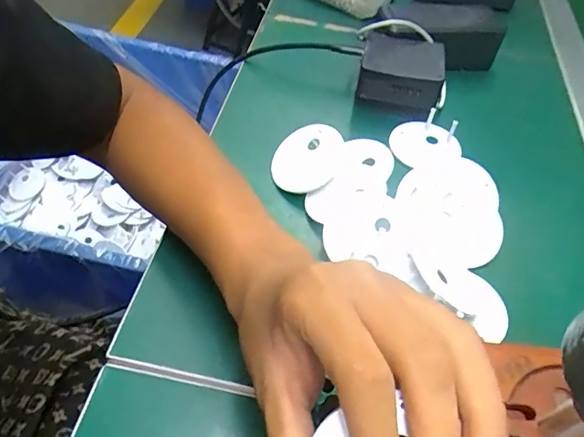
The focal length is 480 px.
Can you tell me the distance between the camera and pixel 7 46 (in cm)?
26.9

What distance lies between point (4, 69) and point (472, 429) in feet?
0.98

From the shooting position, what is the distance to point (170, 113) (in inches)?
14.25

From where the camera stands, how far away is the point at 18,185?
80.1 cm

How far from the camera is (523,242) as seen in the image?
2.056ft

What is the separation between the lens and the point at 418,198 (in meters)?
0.38

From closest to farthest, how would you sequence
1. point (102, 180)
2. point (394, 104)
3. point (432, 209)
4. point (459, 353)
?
1. point (459, 353)
2. point (432, 209)
3. point (394, 104)
4. point (102, 180)

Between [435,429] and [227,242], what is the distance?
159mm

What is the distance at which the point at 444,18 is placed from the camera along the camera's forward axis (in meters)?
0.50

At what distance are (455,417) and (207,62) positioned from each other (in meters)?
0.69

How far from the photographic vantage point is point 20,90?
28.4 cm

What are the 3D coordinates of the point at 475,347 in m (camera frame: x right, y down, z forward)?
(0.062, 0.044, 0.163)

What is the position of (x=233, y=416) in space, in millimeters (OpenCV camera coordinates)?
(-34, 114, 276)

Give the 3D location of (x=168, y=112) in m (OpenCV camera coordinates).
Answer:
(-0.093, -0.080, 0.362)

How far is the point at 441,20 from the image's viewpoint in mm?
503

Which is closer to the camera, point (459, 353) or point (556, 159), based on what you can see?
point (459, 353)

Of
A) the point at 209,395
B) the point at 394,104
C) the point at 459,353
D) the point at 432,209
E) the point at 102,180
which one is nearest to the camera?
the point at 459,353

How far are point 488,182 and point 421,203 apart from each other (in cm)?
5.5

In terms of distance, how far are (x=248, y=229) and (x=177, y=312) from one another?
9.8 centimetres

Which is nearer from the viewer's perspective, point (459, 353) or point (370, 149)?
point (459, 353)

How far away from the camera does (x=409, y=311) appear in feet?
0.57

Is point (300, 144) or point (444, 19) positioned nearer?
point (300, 144)

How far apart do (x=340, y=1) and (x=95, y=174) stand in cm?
50.8
